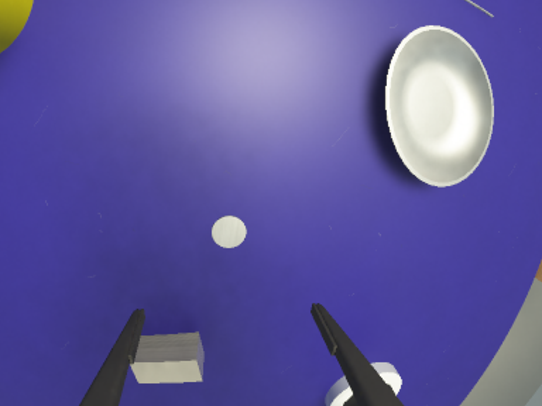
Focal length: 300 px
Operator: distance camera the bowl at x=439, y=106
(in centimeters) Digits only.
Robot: 21.4
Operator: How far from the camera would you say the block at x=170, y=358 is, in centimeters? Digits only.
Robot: 20.5
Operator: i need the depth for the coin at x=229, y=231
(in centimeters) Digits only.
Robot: 21.2
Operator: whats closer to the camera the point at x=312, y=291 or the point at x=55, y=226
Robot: point at x=55, y=226
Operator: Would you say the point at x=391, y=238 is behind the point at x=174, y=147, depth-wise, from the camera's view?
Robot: yes
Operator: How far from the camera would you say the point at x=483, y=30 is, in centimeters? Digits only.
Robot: 20.7
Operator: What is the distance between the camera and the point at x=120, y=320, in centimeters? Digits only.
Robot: 22.2
